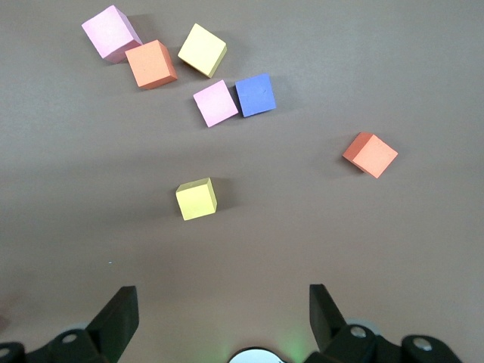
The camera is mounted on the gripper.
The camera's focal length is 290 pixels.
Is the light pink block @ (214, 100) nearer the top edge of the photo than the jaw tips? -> yes
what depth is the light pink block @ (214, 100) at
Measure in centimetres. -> 50.5
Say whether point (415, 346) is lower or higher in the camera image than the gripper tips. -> lower
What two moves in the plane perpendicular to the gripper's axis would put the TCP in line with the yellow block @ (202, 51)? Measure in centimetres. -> 5.5 left, then 24.0 up
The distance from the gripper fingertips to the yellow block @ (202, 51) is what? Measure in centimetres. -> 42.9
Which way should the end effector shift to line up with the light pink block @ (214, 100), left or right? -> left
